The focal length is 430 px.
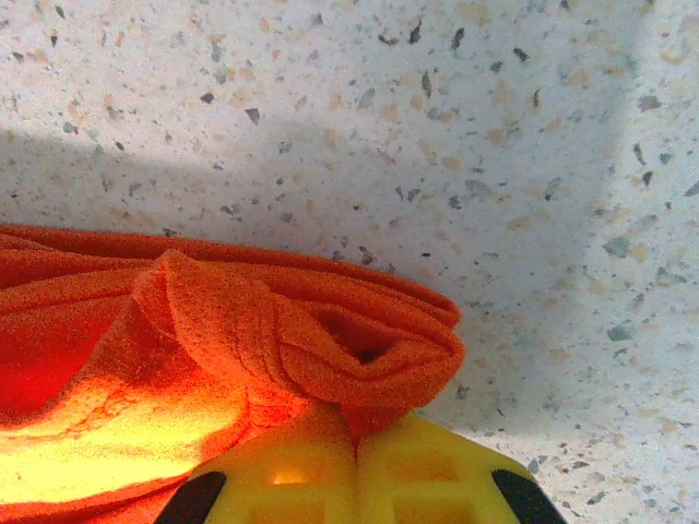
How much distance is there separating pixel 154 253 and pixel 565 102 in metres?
0.078

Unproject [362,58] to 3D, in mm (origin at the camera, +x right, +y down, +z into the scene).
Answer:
(2, -33, 67)

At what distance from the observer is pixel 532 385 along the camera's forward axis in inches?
3.37

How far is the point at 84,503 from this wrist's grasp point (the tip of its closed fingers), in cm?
7.6

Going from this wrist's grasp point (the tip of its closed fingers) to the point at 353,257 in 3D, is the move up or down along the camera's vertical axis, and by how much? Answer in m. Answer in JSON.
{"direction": "up", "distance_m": 0.036}

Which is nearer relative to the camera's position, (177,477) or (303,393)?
(303,393)

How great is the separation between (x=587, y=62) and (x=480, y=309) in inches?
1.72

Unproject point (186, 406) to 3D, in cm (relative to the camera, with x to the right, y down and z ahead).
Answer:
(-3.4, 2.9, 8.9)

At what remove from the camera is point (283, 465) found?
0.070m

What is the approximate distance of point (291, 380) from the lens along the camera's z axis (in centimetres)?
7.6

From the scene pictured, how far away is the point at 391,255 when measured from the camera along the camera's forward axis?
80mm

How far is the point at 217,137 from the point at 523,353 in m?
0.070

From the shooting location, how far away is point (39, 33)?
7.4 centimetres

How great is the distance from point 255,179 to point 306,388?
3.9 cm

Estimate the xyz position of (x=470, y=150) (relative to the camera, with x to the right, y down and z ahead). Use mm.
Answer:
(19, -19, 70)

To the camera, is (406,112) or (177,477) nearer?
(406,112)

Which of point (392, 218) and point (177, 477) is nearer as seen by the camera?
point (392, 218)

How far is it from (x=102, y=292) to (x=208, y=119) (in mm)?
41

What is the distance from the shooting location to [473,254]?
7.7cm

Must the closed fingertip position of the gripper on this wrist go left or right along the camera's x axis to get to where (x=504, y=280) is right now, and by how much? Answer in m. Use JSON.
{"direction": "right", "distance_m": 0.026}

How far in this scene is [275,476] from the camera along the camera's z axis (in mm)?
67

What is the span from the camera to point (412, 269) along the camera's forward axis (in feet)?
0.262

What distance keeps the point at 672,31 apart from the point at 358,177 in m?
0.049

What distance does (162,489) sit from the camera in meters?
0.105

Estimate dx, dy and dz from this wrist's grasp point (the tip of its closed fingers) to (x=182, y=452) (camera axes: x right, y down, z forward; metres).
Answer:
(-0.040, 0.008, 0.004)
